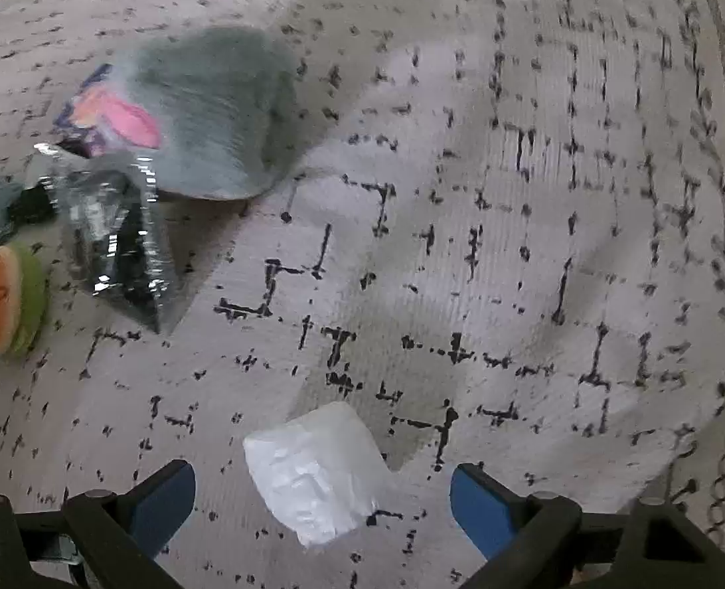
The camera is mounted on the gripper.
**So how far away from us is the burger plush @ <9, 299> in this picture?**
19.9 cm

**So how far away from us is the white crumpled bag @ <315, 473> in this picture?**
15.0 cm

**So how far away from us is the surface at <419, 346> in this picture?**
18.6 cm

